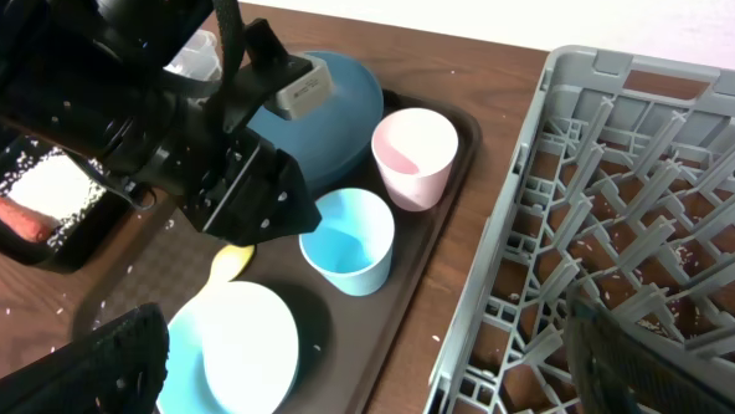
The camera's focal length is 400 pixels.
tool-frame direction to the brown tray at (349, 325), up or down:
down
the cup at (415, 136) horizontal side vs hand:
right
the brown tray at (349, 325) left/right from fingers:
0.8 centimeters to the left
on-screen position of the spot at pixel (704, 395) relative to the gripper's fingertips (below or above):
below
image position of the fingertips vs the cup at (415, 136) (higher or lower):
lower
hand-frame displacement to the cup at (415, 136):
5.3 centimeters to the right; 4.3 centimeters down; 29.9 centimeters forward
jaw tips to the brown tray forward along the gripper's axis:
20.6 centimeters
